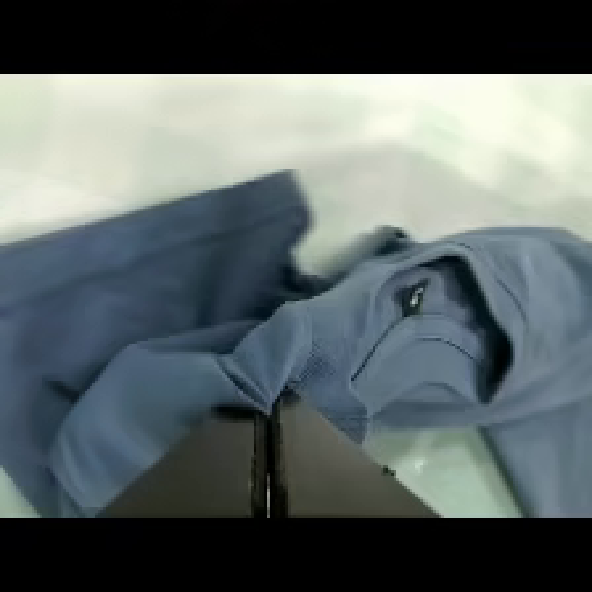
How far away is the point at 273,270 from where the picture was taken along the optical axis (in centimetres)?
30.2

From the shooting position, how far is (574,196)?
45.6 centimetres

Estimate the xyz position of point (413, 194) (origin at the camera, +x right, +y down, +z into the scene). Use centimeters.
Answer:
(7.9, -6.4, 36.4)

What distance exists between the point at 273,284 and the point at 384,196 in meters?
0.094

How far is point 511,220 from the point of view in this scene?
41.7 centimetres

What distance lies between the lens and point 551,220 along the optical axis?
44.1 cm

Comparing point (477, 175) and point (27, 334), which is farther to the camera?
point (477, 175)

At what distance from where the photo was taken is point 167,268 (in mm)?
280

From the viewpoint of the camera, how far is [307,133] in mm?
320

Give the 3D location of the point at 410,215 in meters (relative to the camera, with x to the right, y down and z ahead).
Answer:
(0.077, -0.052, 0.364)

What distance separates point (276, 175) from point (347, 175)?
0.048 meters

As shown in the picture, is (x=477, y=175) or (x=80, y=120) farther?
(x=477, y=175)

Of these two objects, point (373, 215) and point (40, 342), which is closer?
point (40, 342)

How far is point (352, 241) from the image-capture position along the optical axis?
0.339 m

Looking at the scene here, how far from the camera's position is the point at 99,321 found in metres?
0.261

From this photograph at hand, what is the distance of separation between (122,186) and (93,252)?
0.031m

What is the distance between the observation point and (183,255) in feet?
0.929

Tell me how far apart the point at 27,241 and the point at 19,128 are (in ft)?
0.142

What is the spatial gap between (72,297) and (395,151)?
0.645ft

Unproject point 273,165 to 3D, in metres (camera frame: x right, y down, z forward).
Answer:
(-0.001, -0.069, 0.309)

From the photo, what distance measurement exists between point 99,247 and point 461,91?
0.244 metres
